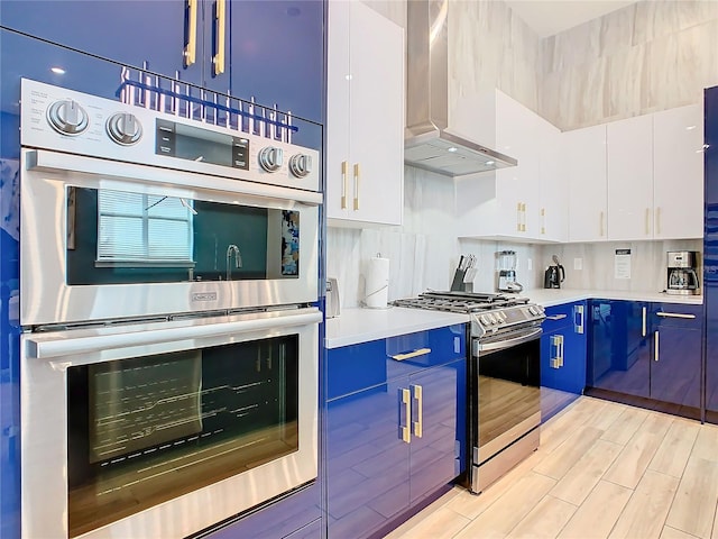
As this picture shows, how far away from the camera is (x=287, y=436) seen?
1331 millimetres

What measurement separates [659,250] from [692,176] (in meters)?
0.71

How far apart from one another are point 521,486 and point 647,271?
2550mm

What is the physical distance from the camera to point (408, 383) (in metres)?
1.76

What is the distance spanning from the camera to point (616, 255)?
3.86 metres

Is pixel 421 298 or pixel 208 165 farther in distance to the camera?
pixel 421 298

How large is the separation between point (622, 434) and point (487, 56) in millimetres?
3054

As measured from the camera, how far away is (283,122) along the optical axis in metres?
1.29

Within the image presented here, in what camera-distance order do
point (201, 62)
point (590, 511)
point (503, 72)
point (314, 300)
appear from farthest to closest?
point (503, 72) → point (590, 511) → point (314, 300) → point (201, 62)

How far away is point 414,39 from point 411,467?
2422mm

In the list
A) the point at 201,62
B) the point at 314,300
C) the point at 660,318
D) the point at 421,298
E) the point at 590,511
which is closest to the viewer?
the point at 201,62

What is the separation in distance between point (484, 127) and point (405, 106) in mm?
765

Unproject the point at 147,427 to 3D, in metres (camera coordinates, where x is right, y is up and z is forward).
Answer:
(-0.54, -0.40, 1.06)

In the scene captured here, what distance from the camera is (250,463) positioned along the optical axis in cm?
124

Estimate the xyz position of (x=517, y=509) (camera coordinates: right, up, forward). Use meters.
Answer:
(0.75, -1.13, 1.96)

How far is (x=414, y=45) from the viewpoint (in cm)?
257

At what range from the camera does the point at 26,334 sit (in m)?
0.86

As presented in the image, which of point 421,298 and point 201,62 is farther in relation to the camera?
point 421,298

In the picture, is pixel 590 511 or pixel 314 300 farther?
pixel 590 511

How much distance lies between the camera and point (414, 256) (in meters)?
2.79

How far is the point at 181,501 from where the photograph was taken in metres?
1.09

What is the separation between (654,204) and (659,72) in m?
1.24

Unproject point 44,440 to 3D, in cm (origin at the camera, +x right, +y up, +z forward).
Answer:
(-67, -36, 88)
